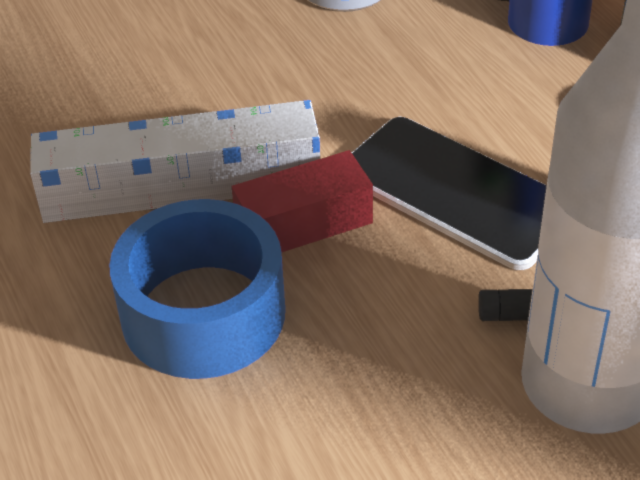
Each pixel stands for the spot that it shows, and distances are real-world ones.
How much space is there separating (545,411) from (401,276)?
0.423 feet

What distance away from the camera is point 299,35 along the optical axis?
3.085 ft

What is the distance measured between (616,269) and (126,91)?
1.416 ft

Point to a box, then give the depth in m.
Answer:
(167, 159), 0.786 m

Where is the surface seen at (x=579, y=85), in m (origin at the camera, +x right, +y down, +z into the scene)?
(0.116, -0.069, 0.566)

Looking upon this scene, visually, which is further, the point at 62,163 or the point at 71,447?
the point at 62,163

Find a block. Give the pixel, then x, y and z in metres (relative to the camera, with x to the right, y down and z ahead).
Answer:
[310,199], at (-0.006, -0.025, 0.768)

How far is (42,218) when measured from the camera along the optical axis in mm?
804

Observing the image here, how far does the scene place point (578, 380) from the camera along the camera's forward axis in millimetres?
655

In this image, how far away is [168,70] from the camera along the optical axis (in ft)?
3.00

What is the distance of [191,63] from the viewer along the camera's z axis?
92.0 cm

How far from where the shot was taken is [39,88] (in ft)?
2.97

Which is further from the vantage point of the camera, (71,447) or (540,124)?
(540,124)

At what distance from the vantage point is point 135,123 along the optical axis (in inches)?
31.75

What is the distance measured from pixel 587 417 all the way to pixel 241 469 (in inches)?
7.34

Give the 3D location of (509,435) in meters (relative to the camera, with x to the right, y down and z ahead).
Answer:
(0.102, 0.106, 0.683)

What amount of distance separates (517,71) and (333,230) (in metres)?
0.21

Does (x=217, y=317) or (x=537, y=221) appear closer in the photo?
(x=217, y=317)

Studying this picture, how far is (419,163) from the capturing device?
2.708 feet
